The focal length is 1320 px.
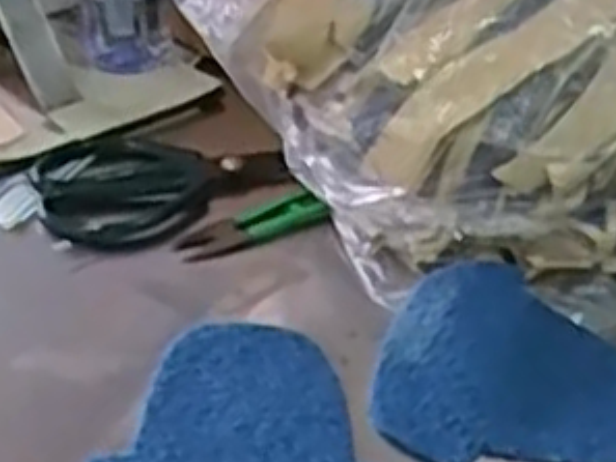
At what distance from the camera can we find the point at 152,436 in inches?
24.27

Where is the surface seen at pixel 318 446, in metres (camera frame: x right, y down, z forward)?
(0.005, 0.099, 0.610)

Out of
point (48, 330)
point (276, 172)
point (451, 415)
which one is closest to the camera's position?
point (451, 415)

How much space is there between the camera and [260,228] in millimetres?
773

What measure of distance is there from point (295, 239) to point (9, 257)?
16.7 cm

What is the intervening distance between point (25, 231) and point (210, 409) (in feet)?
0.687

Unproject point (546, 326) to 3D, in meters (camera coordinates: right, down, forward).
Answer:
(0.120, 0.048, 0.669)

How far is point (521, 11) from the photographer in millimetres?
699

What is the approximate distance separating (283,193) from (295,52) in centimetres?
14.9

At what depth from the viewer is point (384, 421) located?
0.625m

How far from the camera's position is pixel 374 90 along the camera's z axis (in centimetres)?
69.6

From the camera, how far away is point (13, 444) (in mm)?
611

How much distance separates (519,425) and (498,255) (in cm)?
12.3

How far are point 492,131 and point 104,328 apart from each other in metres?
0.226

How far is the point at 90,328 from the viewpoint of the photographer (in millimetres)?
692

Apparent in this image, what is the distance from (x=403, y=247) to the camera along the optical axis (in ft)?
2.376

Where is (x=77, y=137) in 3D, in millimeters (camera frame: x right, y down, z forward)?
(-150, -61, 852)

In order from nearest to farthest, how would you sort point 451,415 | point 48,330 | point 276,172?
point 451,415 → point 48,330 → point 276,172

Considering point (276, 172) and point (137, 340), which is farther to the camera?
point (276, 172)

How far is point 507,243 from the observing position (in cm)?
70.7

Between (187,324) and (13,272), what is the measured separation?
4.61 inches

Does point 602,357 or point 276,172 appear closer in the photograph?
point 602,357
